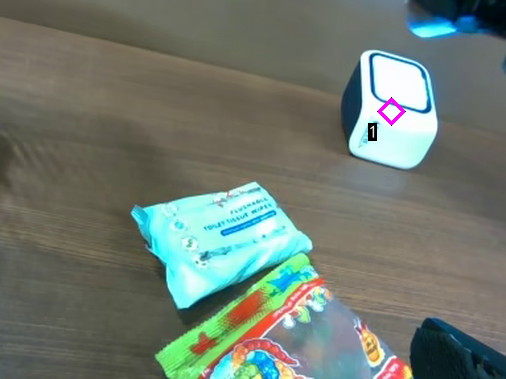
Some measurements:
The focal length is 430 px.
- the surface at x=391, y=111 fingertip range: 44.5 centimeters
